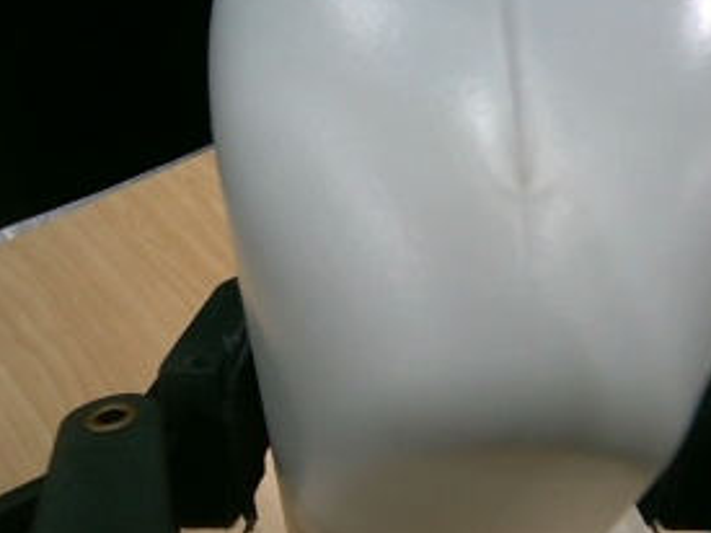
Q: Of the spot at (16, 301) and the spot at (562, 65), which sits deeper in the scene?
(A) the spot at (16, 301) (B) the spot at (562, 65)
A: (A)
Q: How far back from the lens is the spot at (138, 371)?
(A) 672 mm (B) 218 mm (C) 383 mm
A: (C)
Q: Compare the spot at (187, 319) with the spot at (471, 498): which one is closer to the camera?
(A) the spot at (187, 319) (B) the spot at (471, 498)
A: (B)
Q: Give the 3D distance separating the spot at (16, 301) and the spot at (53, 288).
A: 27 mm
Q: What depth does the camera see the spot at (53, 288) at?
(A) 252 mm (B) 142 mm (C) 80 mm (D) 445 mm
A: (D)
Q: What is the depth value of the spot at (96, 244)?
(A) 190 mm (B) 767 mm (C) 482 mm (D) 303 mm
A: (C)
Q: how far apart the spot at (138, 371) and the spot at (471, 498)
(A) 980 mm (B) 362 mm (C) 596 mm (D) 220 mm
A: (B)
